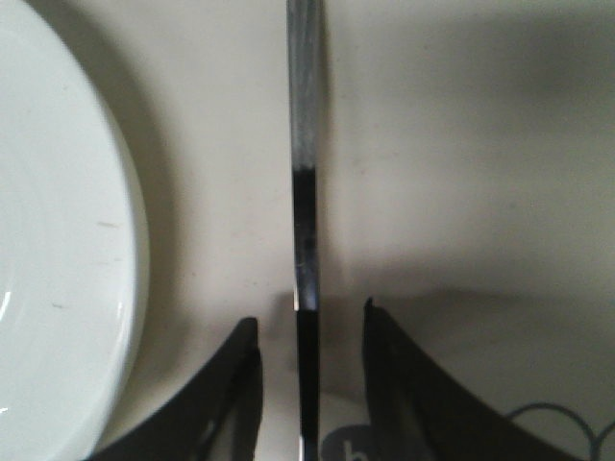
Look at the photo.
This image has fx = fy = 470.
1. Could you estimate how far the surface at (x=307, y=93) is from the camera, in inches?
5.1in.
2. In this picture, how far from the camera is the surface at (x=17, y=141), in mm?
Close to 151mm.
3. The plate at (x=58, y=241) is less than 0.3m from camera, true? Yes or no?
yes
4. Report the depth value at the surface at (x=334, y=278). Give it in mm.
That's 129mm.
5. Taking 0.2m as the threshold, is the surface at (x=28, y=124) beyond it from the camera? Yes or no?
no
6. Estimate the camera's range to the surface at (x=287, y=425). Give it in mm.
About 131mm from the camera.
